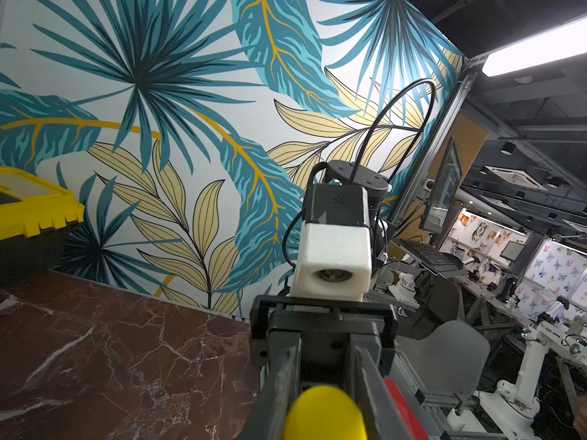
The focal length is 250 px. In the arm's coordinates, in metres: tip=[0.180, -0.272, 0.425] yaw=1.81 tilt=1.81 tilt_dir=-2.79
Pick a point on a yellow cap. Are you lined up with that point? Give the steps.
Yellow cap: at (324, 416)
Spot straight below the gripper: below the image
Error right in the image ≈ -0.001 m
Error up in the image ≈ -0.026 m (as if seen from straight overhead; perspective puts the point's pixel above the landing spot)
Image right, in the arm's axes = (cos(yaw), sin(yaw)) = (cos(1.81), sin(1.81)) = (-0.237, 0.972)
Image up, in the arm's axes = (-sin(yaw), cos(yaw)) = (-0.972, -0.237)
Move = error right · image right + error up · image up = -0.001 · (-0.237, 0.972) + (-0.026) · (-0.972, -0.237) = (0.026, 0.005) m
Goal = tip + move = (0.180, -0.272) + (0.026, 0.005) = (0.206, -0.267) m
Length of the move = √(0.026² + 0.005²) = 0.026 m
Lined up (within 0.02 m)? 0.026 ≥ 0.02, so no
